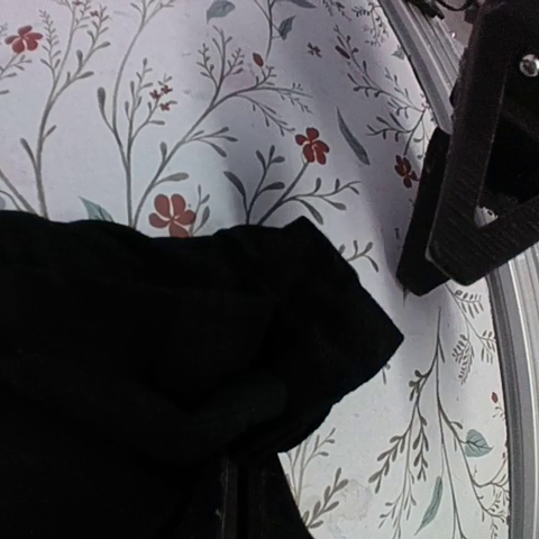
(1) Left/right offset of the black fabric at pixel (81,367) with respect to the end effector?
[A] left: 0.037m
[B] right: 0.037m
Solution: A
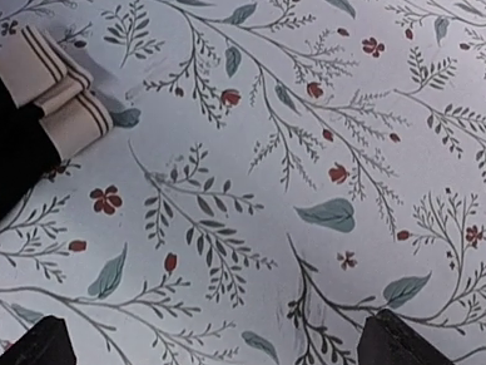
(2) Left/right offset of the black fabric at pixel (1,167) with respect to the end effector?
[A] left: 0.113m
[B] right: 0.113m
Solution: A
